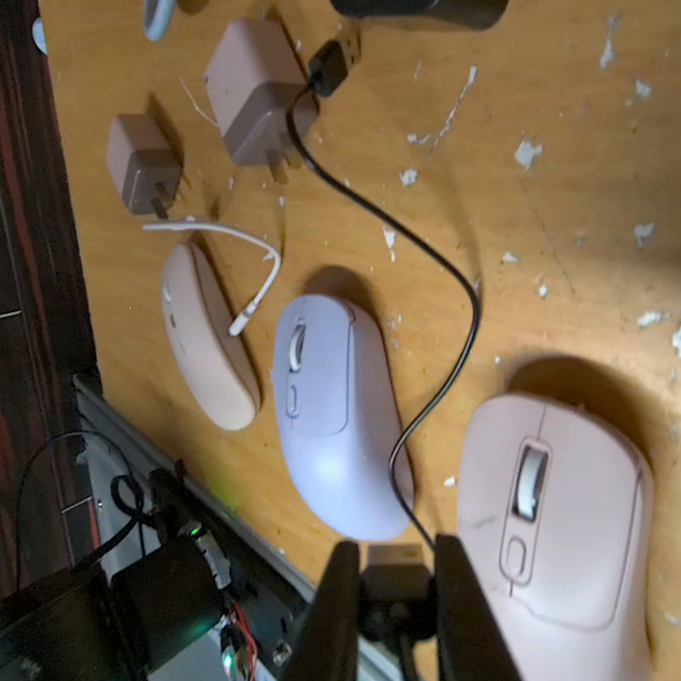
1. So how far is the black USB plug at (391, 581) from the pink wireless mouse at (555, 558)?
About 7.7 centimeters
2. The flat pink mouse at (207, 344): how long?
About 10.6 centimeters
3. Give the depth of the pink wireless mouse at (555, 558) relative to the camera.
About 14.3 centimeters
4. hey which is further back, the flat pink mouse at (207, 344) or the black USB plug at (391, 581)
The flat pink mouse
